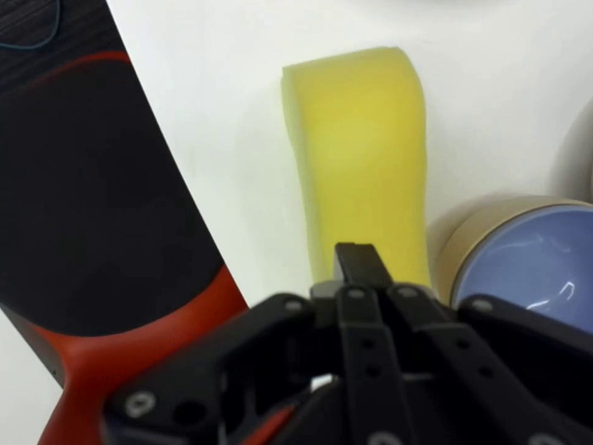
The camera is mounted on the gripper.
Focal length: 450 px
### What's the range from the camera to the white table seen at <496, 93>?
About 374 mm.

### Of the red-and-black chair seen at <70, 204> and the beige bowl seen at <462, 240>, which sits deeper in the scene?
The red-and-black chair, by depth.

### How far off is the blue bowl seen at <565, 272> from whoever took this picture?
Approximately 395 mm.

### How far from the camera would you say pixel <228, 111> is?
Roughly 357 mm from the viewpoint.

### Who is nearer to the camera, pixel <286, 358> or pixel <125, 350>?
Pixel <286, 358>, it seems.

### Say the depth of pixel <435, 303>.
Close to 126 mm.

### Please report the distance between the lens and pixel <290, 25>.
About 339 mm.

